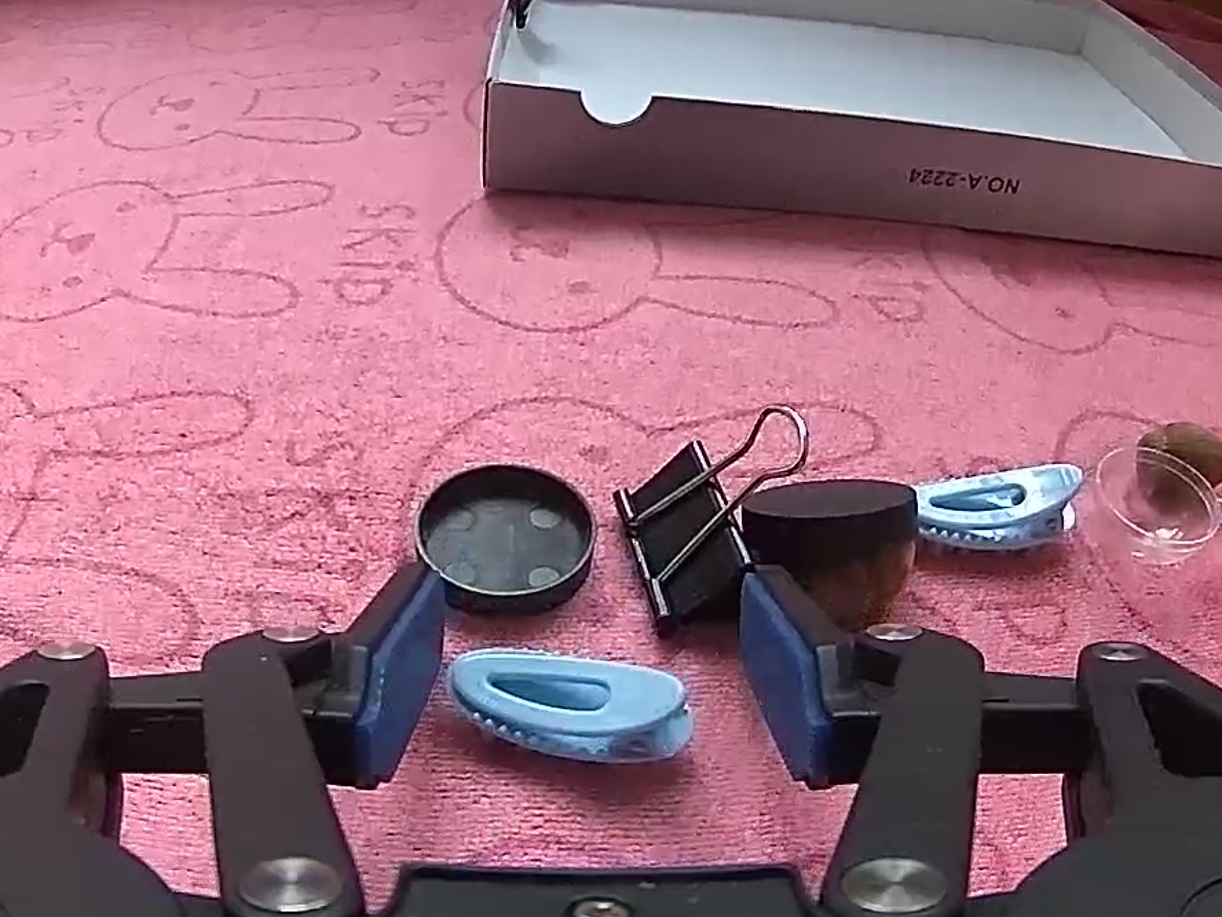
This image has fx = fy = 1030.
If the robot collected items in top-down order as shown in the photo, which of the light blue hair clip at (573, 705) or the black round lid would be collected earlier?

The black round lid

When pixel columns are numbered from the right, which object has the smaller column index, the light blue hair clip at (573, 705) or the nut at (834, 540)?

The nut

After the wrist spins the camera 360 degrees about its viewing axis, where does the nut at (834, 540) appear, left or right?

Right

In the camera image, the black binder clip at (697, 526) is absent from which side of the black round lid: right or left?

Left

